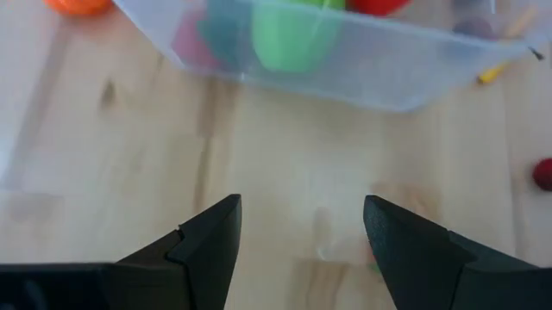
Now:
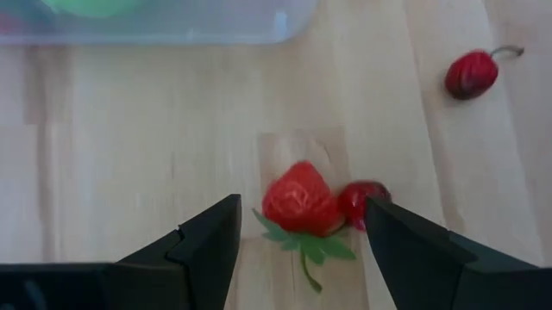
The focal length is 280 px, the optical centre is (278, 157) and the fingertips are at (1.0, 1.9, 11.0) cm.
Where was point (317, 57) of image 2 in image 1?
[428, 130]
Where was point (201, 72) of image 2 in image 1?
[334, 123]
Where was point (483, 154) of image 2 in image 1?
out of view
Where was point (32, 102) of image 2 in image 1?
[204, 120]
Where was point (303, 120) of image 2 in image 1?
[408, 179]
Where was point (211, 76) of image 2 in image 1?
[342, 127]
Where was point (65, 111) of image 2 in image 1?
[226, 131]
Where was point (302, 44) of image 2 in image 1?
[417, 117]
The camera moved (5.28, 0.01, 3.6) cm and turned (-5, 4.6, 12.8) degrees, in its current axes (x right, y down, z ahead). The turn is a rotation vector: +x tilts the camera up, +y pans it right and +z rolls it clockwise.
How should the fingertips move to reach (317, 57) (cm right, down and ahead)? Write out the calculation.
Same point in image 1: (428, 130)
Lens distortion: small
Corrected for the turn = (428, 130) rotated by (5, -4.6, -12.8) degrees = (391, 77)
Disparity in x = 391 - 317 = 74 px
Pixels from centre = 391 - 278 = 113 px
Depth = (focal length * move right - pixels from centre * move ahead) / disparity = (280 * 5.28 - 113 * 3.6) / 74 = (1478.4 - 406.8) / 74 = 1071.6 / 74 = 14.5 cm
Right of the camera = (x - centre x) * depth / focal length = (317 - 278) * 14.5 / 280 = 2.0 cm
Down from the camera = (y - centre y) * depth / focal length = (57 - 157) * 14.5 / 280 = -5.2 cm
Offset = (right, down, depth) - fingertips = (2.0, -5.2, 14.5) - (1.0, 1.9, 11.0) = (1.0, -7.1, 3.5) cm
Between the fingers? no
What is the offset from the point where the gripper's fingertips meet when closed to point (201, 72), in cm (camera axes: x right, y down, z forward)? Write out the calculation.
Same point in image 1: (334, 123)
Lens distortion: small
Corrected for the turn = (334, 123) rotated by (5, -4.6, -12.8) degrees = (300, 89)
Disparity in x = 300 - 201 = 99 px
Pixels from centre = 300 - 278 = 22 px
Depth = (focal length * move right - pixels from centre * move ahead) / disparity = (280 * 5.28 - 22 * 3.6) / 99 = (1478.4 - 79.2) / 99 = 1399.2 / 99 = 14.1 cm
Right of the camera = (x - centre x) * depth / focal length = (201 - 278) * 14.1 / 280 = -3.9 cm
Down from the camera = (y - centre y) * depth / focal length = (72 - 157) * 14.1 / 280 = -4.3 cm
Offset = (right, down, depth) - fingertips = (-3.9, -4.3, 14.1) - (1.0, 1.9, 11.0) = (-4.9, -6.2, 3.1) cm
Between the fingers? no
